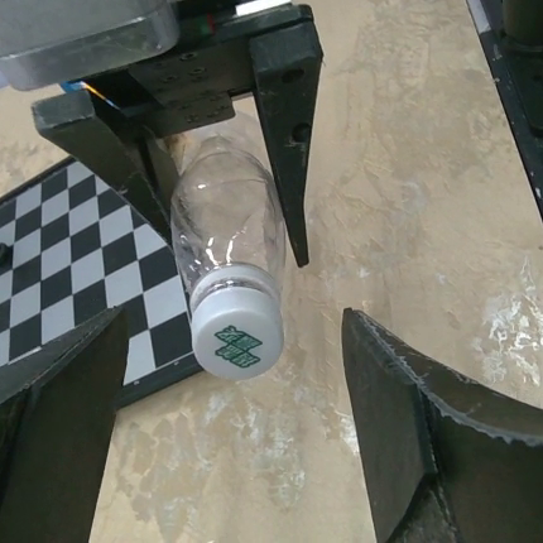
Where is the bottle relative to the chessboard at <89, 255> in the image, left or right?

right

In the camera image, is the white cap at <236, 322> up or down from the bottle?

down

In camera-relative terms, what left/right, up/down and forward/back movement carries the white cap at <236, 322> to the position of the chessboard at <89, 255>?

15.4 cm to the left, 1.3 cm up and 30.9 cm forward

